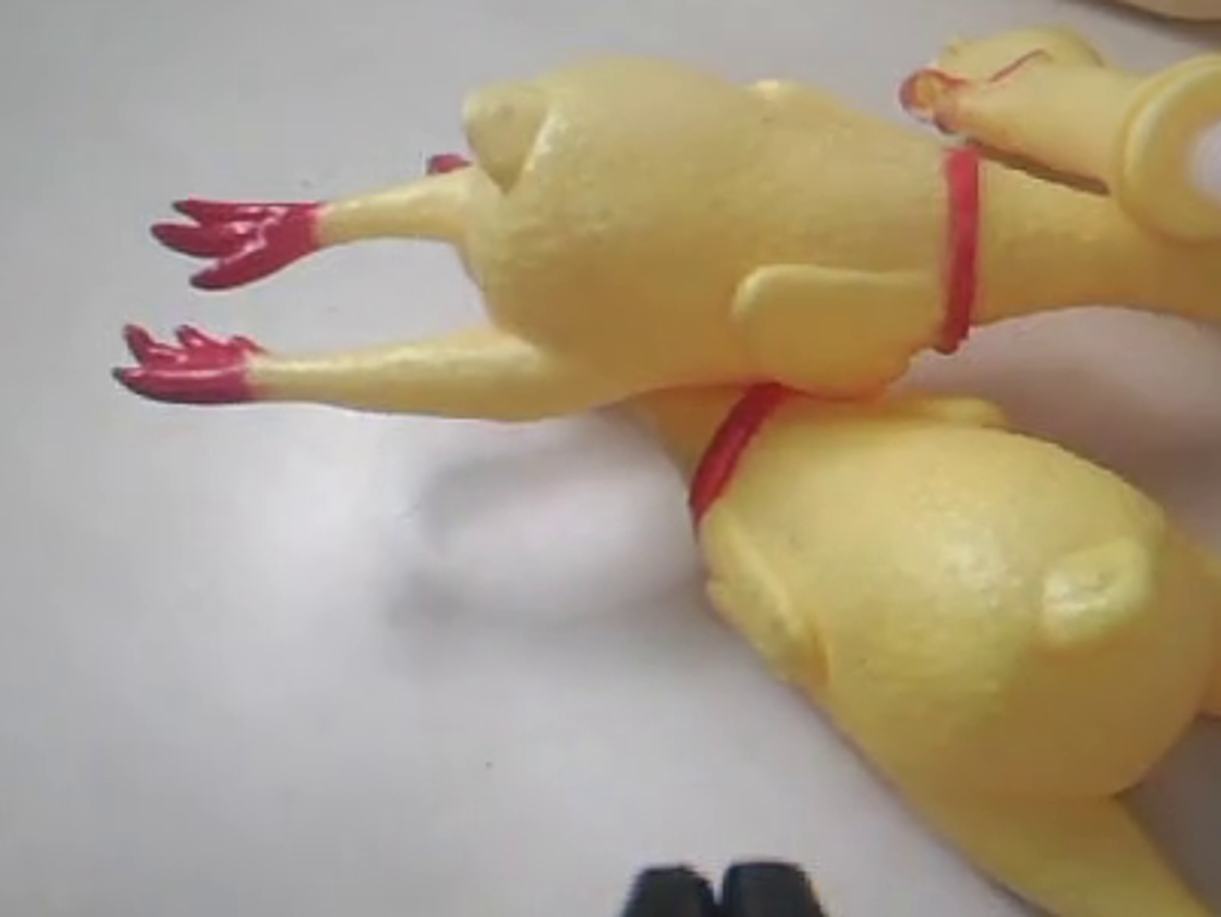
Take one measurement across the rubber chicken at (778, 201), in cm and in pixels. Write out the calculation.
Actual size ≈ 7.3 cm
Edge pixels: (771, 84), (791, 387)
Apparent size = √((791 − 771)² + (387 − 84)²) = 304 px
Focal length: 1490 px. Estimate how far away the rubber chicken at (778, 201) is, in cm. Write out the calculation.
Distance from the camera = focal length × actual size / apparent size = 1490 × 7.3 / 304 = 35.8 cm
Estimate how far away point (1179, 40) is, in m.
0.46
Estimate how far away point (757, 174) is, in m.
0.34
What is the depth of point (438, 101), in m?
0.54
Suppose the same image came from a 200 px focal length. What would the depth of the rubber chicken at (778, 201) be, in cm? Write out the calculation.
Distance from the camera = focal length × actual size / apparent size = 200 × 7.3 / 304 = 4.8 cm
